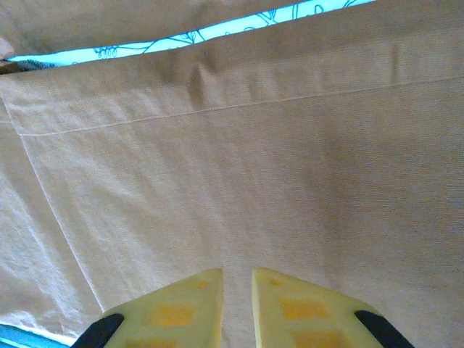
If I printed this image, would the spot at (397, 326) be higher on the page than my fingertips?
nope

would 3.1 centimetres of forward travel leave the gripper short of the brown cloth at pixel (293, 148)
yep

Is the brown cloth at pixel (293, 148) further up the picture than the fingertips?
yep

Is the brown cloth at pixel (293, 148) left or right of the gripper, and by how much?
right by 0.027 metres

